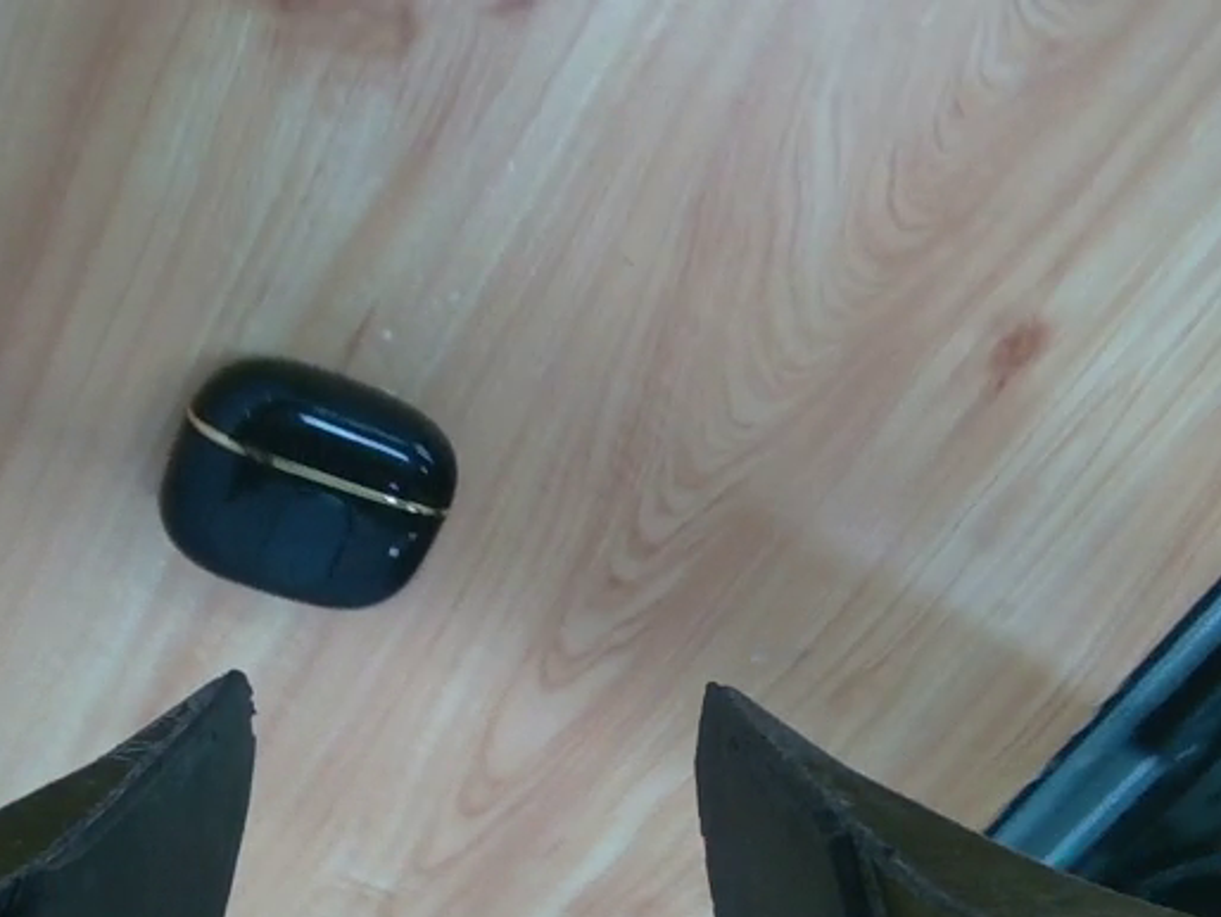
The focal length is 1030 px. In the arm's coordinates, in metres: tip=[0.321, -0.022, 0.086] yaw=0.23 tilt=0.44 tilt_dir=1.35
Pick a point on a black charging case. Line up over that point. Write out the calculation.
Black charging case: at (314, 469)
Where the gripper would land: (415, 529)
Offset right in the image ≈ -0.018 m
Offset up in the image ≈ 0.015 m
Image right, in the arm's axes = (cos(yaw), sin(yaw)) = (cos(0.23), sin(0.23)) = (0.974, 0.228)
Image up, in the arm's axes = (-sin(yaw), cos(yaw)) = (-0.228, 0.974)
Move = offset right × image right + offset up × image up = -0.018 × (0.974, 0.228) + 0.015 × (-0.228, 0.974) = (-0.021, 0.011) m
Target = tip + move = (0.321, -0.022) + (-0.021, 0.011) = (0.300, -0.011) m
Distance to move = √((-0.021)² + 0.011²) = 0.024 m
Lined up before the move (within 0.02 m)? 0.024 ≥ 0.02, so no
